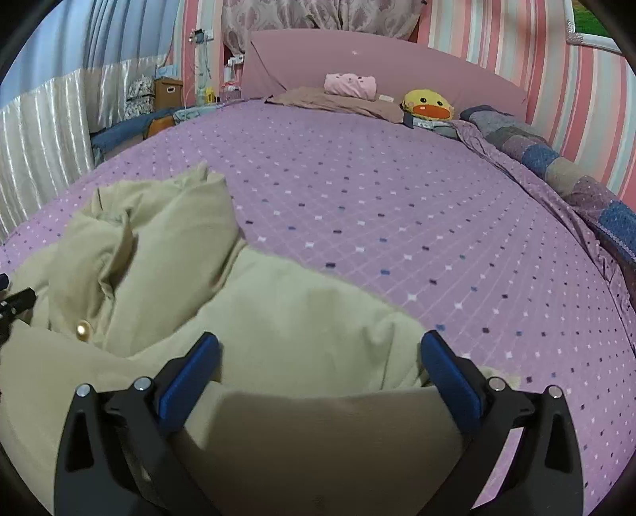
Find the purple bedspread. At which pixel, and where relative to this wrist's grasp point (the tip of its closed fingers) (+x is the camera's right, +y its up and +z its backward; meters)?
(378, 206), offset (0.080, 0.111, -0.193)

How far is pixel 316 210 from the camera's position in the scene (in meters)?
0.298

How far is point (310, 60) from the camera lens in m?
1.138

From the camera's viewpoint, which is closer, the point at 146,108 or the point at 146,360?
the point at 146,360

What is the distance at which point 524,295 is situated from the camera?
0.740 feet

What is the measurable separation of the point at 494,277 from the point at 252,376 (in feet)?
0.926

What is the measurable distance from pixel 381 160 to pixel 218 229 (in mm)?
429

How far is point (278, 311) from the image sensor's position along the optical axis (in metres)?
0.131

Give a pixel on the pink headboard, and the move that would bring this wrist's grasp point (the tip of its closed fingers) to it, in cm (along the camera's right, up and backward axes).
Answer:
(398,64), offset (47.8, 123.1, -93.9)

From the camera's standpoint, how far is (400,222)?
0.976ft

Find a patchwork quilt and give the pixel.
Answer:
(557, 163)

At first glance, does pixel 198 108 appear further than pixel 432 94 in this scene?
Yes

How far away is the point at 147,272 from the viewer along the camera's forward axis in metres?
0.131

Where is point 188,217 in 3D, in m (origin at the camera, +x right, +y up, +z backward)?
(-0.093, 0.032, -0.157)

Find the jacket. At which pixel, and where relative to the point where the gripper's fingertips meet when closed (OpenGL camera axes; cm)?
(302, 318), offset (-1.0, 0.6, 0.0)

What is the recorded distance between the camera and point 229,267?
16.4cm

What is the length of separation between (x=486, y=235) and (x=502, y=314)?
164 millimetres

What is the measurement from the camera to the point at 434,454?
0.062m

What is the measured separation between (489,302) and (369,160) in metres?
0.374

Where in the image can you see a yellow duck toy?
(426, 105)

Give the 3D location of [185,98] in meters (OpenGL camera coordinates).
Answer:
(-1.094, 1.342, -1.470)

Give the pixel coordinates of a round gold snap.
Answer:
(82, 328)

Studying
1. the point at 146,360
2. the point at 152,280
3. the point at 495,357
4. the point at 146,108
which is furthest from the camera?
the point at 146,108
